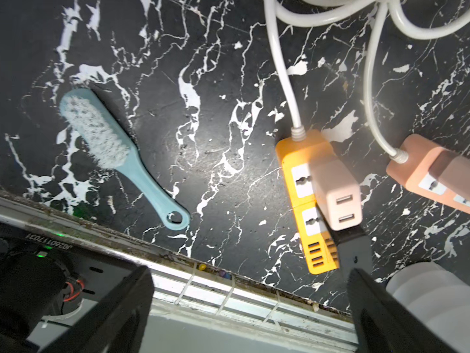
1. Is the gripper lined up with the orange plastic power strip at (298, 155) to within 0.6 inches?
No.
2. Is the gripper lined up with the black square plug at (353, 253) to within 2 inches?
No.
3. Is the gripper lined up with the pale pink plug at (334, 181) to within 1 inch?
No.
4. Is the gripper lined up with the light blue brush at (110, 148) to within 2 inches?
No.
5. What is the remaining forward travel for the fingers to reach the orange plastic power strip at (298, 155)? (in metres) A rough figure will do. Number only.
0.11
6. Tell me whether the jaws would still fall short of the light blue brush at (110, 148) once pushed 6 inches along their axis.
No.
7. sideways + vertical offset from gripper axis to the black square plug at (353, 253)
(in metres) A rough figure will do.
right 0.08, then down 0.06
